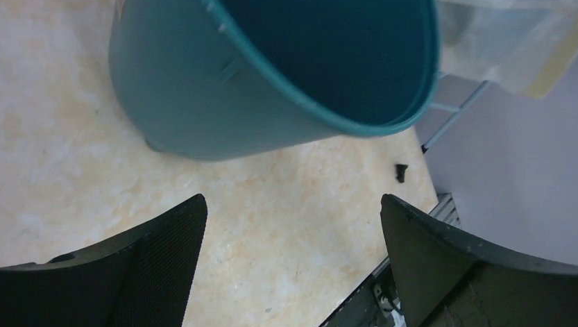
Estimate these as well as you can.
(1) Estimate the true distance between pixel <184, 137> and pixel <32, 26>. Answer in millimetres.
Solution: Roughly 213 millimetres in a straight line.
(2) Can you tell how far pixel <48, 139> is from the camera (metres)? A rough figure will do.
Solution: Close to 0.30 metres.
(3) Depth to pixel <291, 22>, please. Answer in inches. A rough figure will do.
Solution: That's 14 inches.
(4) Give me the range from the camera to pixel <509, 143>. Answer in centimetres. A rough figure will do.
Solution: It's about 65 centimetres away.
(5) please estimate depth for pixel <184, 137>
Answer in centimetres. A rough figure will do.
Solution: Somewhere near 27 centimetres.
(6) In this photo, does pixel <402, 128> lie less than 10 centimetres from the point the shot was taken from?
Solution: Nope
